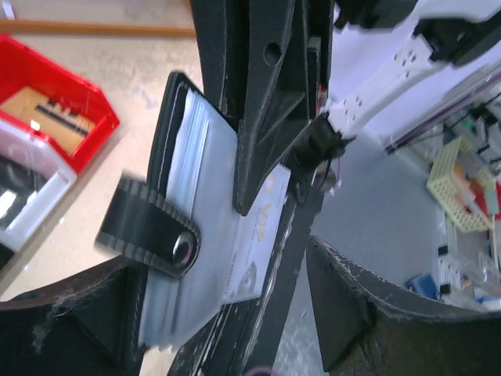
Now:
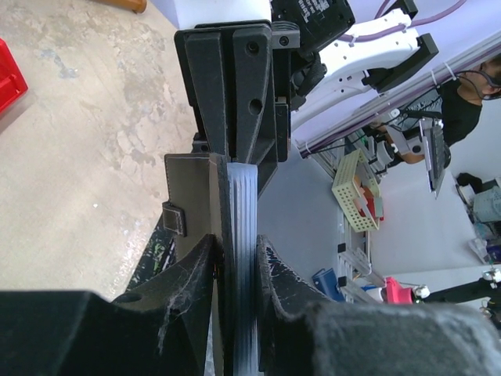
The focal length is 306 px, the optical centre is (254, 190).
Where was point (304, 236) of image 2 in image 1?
[394, 239]
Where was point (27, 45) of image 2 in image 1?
[121, 88]
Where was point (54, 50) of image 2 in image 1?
[141, 88]
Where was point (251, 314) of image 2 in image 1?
moved
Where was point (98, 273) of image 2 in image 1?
hidden
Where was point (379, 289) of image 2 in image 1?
[499, 300]
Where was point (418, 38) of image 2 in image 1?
out of view
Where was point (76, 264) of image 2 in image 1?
hidden
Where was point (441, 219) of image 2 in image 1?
out of view
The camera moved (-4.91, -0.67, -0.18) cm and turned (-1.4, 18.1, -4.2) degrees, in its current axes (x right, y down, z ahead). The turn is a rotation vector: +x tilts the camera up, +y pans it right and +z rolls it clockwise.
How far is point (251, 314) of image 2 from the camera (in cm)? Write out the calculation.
Same point in image 1: it moved, so can't triangulate
Depth by eye ≈ 12.4 cm
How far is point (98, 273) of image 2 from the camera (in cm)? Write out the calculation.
Same point in image 1: hidden, so can't triangulate
Depth by eye ≈ 41.3 cm
